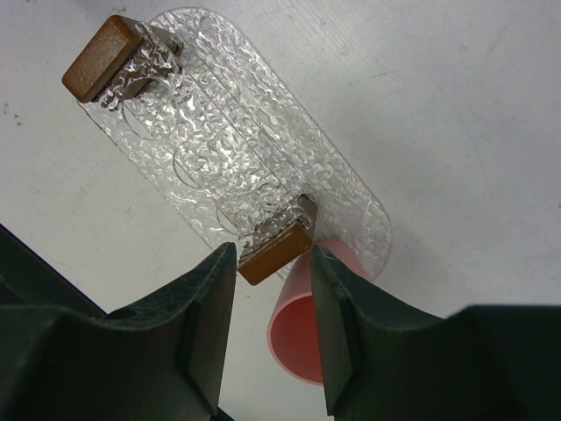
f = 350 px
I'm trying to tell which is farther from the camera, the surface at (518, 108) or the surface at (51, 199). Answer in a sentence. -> Between the surface at (518, 108) and the surface at (51, 199), the greater distance from the camera belongs to the surface at (51, 199).
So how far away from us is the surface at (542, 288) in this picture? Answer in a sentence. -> The range from the camera to the surface at (542, 288) is 30.7 centimeters.
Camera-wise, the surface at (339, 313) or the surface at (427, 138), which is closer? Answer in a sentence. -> Comparing how far the surface at (339, 313) and the surface at (427, 138) are from the camera, the nearer is the surface at (339, 313).
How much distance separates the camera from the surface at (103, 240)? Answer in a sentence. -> The surface at (103, 240) has a depth from the camera of 36.0 centimeters.
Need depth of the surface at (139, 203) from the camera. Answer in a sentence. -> The surface at (139, 203) has a depth from the camera of 33.8 centimeters.
